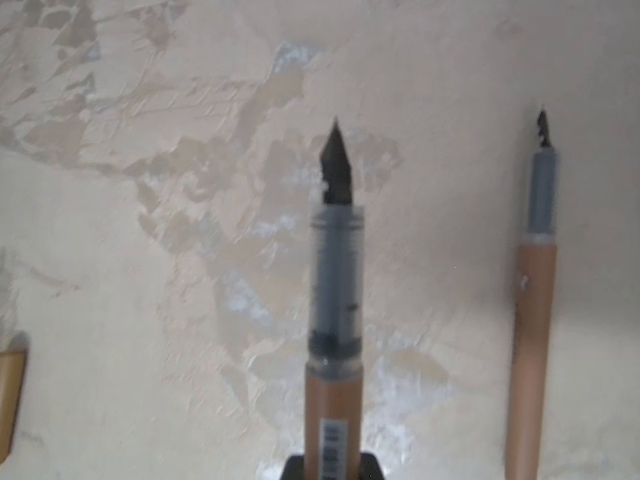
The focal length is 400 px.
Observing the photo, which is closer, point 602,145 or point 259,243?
point 602,145

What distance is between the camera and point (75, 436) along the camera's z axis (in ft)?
0.677

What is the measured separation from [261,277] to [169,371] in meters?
0.063

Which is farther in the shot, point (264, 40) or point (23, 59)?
point (23, 59)

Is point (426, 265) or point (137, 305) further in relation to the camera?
point (137, 305)

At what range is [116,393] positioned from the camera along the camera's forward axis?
199mm

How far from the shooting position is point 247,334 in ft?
0.585

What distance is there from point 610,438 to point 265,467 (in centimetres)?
13.3

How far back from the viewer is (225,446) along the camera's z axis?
0.179 m

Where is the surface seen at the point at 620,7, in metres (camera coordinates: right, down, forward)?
(0.105, -0.076, 0.140)

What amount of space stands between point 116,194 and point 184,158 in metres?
0.042

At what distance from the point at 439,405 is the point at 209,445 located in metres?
0.105

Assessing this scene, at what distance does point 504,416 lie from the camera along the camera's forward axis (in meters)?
0.144

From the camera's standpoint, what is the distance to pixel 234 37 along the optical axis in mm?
188

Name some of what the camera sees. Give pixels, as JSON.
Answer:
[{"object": "tan barrel", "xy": [332, 397]}]

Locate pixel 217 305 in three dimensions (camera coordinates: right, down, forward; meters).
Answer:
(-0.046, 0.028, 0.184)

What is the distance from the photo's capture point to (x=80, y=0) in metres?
0.219

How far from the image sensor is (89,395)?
0.205m
